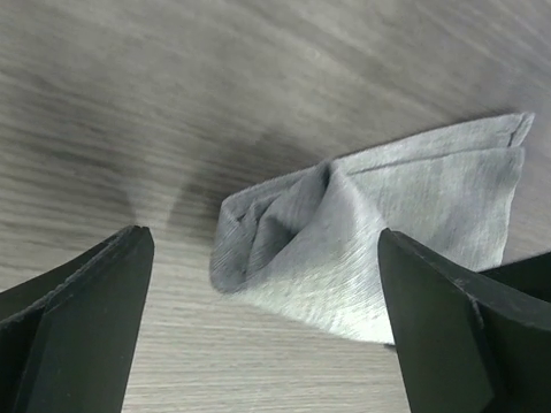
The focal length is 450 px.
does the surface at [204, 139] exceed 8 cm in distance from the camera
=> yes
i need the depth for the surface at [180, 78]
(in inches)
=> approximately 5.7 in
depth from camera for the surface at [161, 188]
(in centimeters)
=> approximately 15.7 cm
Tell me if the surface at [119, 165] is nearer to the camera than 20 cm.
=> yes
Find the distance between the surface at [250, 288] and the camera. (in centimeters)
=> approximately 17.0 cm
